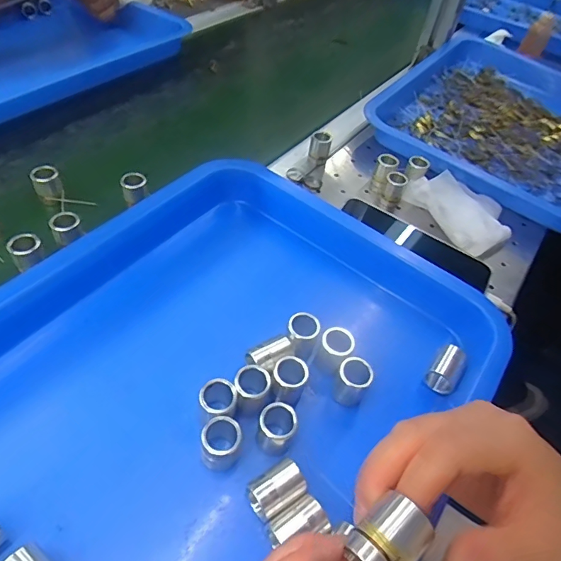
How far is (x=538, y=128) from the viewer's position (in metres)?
0.606

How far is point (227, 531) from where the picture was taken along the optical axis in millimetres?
254

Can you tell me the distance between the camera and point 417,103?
2.005 feet

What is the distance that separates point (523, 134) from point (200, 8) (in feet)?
2.076

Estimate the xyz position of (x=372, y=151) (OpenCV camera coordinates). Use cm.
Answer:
(11.6, -16.1, 55.6)

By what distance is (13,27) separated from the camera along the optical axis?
27.23 inches

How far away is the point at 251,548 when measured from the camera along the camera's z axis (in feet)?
0.827

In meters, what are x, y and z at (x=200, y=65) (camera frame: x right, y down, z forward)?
(-0.119, -0.322, 0.665)

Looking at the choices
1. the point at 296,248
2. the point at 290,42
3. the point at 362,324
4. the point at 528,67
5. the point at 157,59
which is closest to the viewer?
the point at 362,324

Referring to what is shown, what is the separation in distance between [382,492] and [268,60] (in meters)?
0.771

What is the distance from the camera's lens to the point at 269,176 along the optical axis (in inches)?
16.40

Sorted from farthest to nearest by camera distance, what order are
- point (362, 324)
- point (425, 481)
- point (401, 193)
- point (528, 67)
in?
point (528, 67) → point (401, 193) → point (362, 324) → point (425, 481)

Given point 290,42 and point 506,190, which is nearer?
point 506,190

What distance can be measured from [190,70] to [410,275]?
0.478m

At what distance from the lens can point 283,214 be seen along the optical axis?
0.417m

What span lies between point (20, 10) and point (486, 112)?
2.377ft

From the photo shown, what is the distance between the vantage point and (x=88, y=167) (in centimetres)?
47.2

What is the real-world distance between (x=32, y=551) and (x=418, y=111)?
2.004ft

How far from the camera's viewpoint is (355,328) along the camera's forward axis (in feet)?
1.173

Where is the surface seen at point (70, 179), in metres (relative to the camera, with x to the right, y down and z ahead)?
(-0.215, -0.103, 0.454)

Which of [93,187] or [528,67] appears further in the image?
[528,67]

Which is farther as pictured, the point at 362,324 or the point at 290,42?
the point at 290,42

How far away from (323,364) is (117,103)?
44.5cm
